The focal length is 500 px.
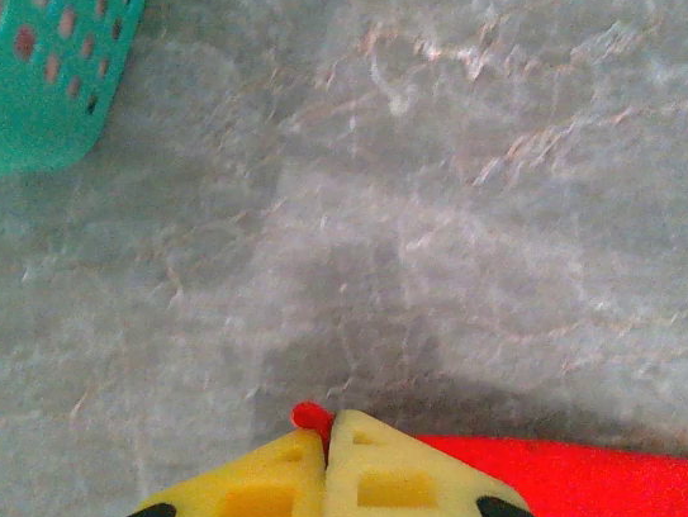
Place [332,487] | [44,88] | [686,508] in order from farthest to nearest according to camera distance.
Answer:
[686,508] > [44,88] > [332,487]

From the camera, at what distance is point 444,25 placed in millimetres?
151

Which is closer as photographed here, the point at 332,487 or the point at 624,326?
the point at 332,487

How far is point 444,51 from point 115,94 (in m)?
0.101

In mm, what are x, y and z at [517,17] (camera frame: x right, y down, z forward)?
(52, -72, 151)

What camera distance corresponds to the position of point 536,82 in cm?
15.0

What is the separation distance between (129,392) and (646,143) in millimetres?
170

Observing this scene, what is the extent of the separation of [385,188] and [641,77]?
82 mm

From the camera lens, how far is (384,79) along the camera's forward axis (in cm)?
15.0

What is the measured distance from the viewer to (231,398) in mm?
147

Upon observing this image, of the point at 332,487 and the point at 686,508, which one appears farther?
the point at 686,508

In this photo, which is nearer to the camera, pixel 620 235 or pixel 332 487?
pixel 332 487

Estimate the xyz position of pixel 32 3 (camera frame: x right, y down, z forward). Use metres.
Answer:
(-0.057, -0.047, 0.088)

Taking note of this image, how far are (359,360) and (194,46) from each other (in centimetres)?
10.8

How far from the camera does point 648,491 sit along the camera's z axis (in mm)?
142

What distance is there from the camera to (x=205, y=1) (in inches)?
5.98

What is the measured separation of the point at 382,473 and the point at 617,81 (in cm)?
13.6

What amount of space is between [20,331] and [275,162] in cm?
9.4

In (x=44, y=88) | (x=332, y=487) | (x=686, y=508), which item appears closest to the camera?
(x=332, y=487)

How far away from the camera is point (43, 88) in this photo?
0.102 meters

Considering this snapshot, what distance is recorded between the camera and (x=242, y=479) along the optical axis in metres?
0.070

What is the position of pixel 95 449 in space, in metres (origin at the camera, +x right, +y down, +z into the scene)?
(-0.075, 0.058, 0.146)

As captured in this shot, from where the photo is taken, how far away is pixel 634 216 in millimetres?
148
